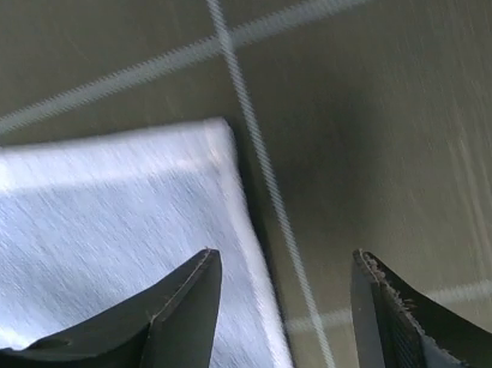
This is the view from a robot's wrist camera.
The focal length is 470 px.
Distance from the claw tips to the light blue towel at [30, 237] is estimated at 11.5 centimetres.
